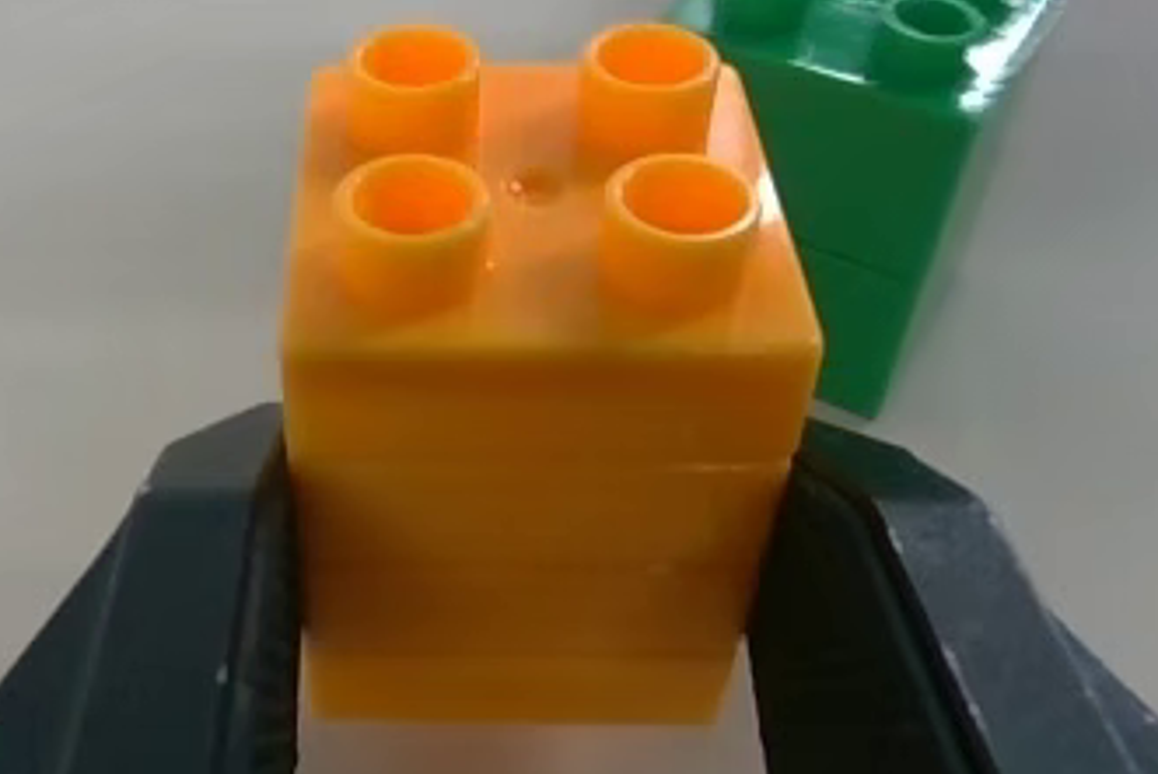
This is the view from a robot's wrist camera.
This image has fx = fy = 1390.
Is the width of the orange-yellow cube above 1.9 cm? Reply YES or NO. YES
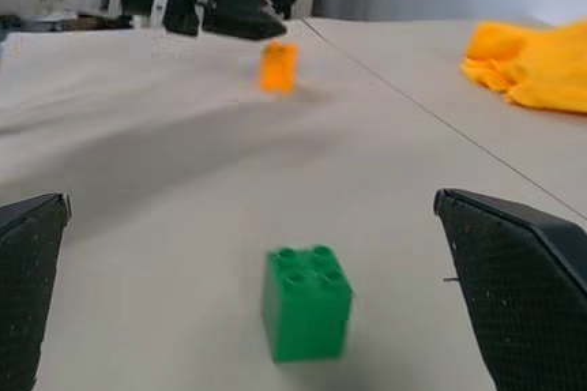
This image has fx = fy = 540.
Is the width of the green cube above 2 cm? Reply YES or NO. YES
